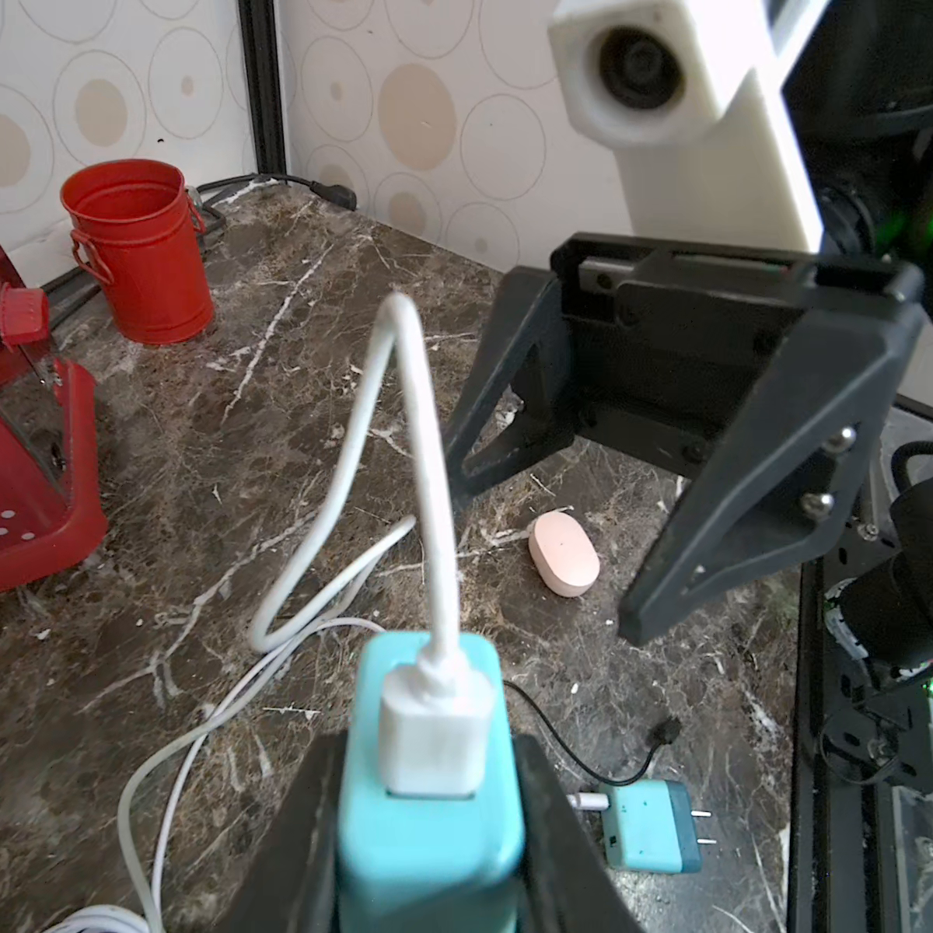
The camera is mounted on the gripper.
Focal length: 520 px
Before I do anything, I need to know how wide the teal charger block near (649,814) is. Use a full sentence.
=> The estimated width of the teal charger block near (649,814) is 50 mm.
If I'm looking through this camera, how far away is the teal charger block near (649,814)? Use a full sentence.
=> As far as I can tell, the teal charger block near (649,814) is 291 mm from the camera.
